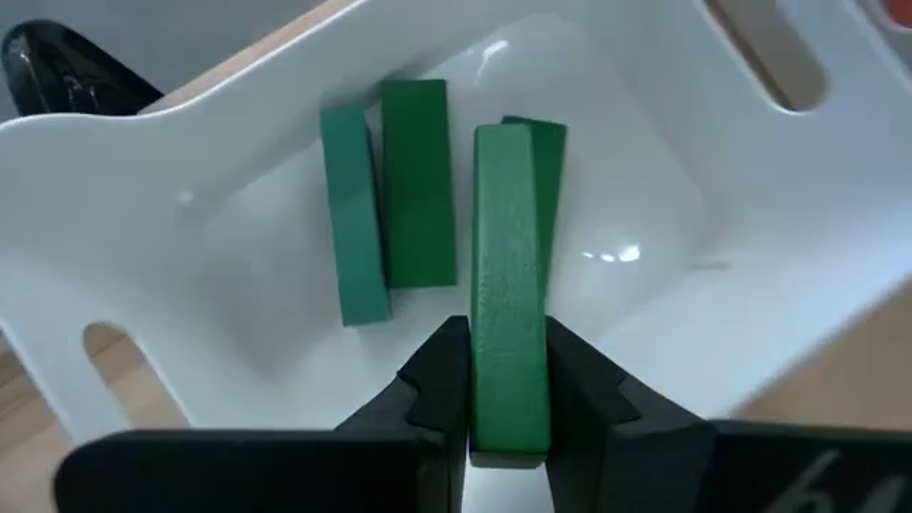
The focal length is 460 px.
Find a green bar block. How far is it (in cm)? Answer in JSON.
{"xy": [510, 411], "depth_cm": 7.9}
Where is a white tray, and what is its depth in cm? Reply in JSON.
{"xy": [733, 242], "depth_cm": 17.7}
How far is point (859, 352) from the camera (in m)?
0.183
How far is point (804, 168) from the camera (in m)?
0.140
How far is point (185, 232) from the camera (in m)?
0.165
